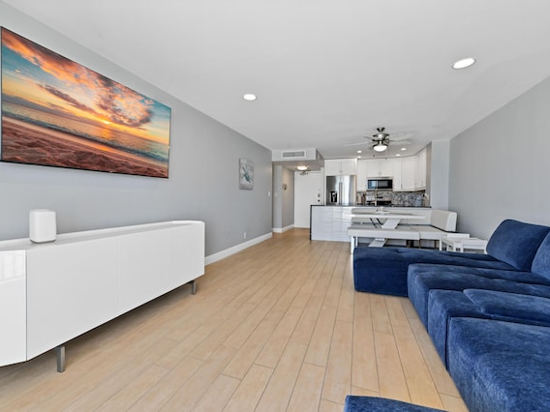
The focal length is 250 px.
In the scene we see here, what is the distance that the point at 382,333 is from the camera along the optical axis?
208cm

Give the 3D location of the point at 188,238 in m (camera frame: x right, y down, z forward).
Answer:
(-0.95, 0.35, 2.66)

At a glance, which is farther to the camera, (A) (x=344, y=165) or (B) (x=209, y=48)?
(A) (x=344, y=165)

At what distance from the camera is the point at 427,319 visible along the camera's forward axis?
197 centimetres

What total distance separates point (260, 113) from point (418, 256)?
289 centimetres

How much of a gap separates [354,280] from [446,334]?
1404 mm

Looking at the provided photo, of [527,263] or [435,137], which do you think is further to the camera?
[435,137]

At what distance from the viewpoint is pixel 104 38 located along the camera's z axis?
6.69 feet

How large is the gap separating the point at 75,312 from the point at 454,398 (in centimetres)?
237

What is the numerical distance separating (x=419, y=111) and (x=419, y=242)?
3.22 m

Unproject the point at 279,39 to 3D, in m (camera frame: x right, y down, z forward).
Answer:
(0.03, -1.37, 2.02)

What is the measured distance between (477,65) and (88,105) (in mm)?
3623

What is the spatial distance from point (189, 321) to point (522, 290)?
8.68ft

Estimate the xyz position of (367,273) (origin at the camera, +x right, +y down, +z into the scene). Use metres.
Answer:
(1.08, 0.79, 2.92)

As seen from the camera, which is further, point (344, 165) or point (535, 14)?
point (344, 165)

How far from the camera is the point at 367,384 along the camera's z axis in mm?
1499

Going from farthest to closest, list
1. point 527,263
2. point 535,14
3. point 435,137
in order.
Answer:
point 435,137
point 527,263
point 535,14

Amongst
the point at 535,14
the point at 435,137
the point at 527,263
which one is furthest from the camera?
the point at 435,137

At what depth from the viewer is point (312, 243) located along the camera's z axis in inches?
243

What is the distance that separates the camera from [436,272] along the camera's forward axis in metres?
2.27

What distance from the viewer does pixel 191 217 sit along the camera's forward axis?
140 inches

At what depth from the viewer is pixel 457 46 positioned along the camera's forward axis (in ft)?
7.04

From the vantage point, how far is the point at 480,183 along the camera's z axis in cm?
408
